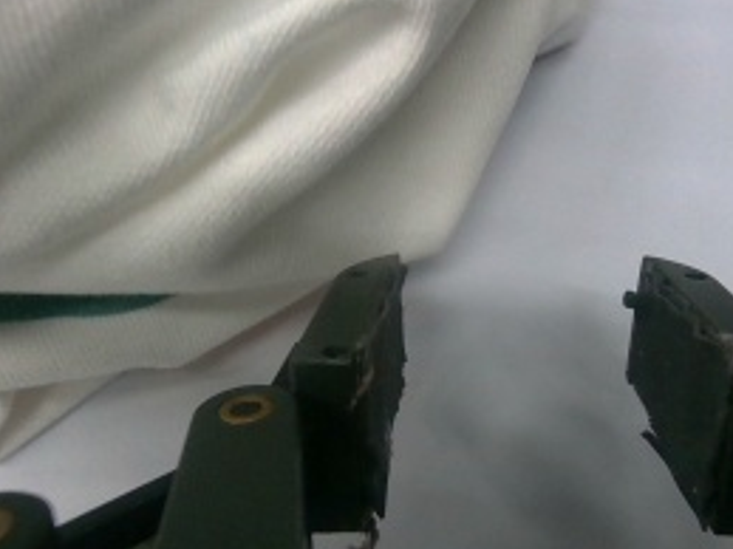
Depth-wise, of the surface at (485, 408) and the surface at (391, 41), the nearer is the surface at (391, 41).
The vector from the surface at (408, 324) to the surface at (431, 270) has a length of 15 mm.
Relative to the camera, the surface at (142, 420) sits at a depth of 132 mm.
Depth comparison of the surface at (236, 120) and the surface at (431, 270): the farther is the surface at (431, 270).
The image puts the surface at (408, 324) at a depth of 135 mm.
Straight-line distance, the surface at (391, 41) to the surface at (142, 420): 92 mm.
